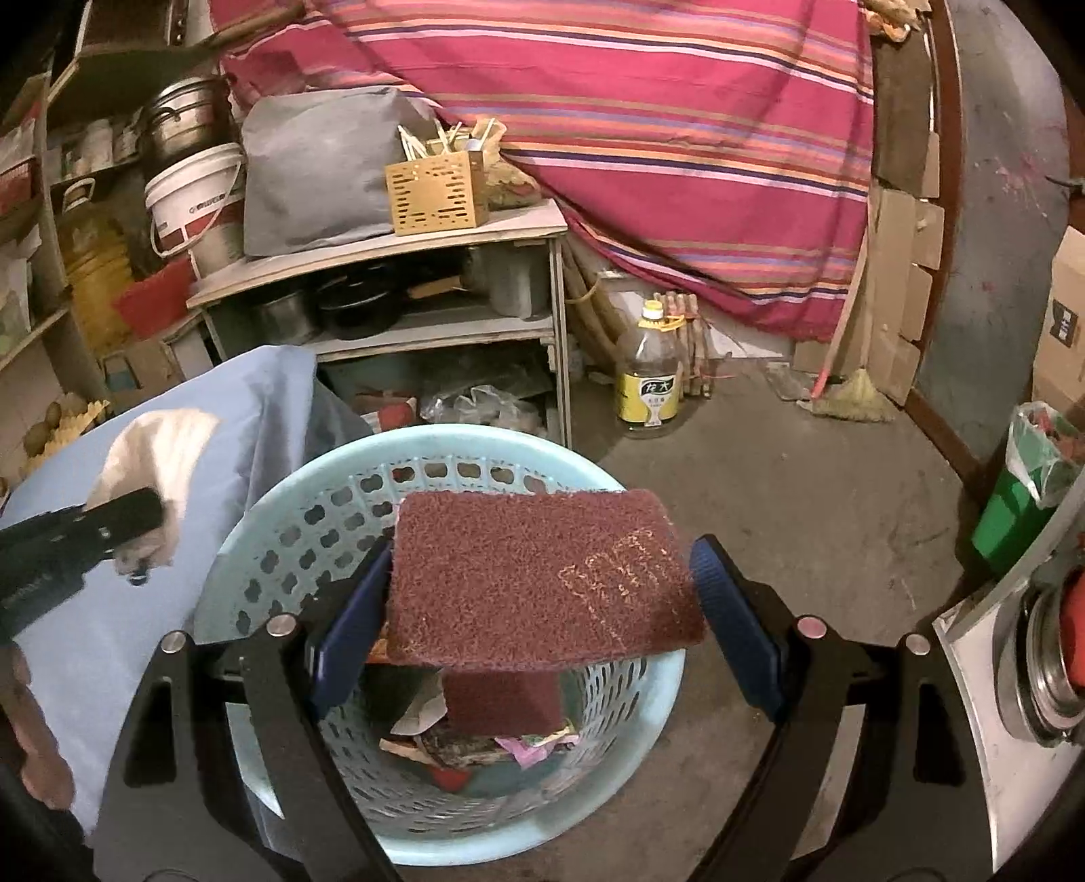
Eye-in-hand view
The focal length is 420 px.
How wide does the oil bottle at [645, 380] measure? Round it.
15 cm

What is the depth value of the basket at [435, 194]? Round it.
58 cm

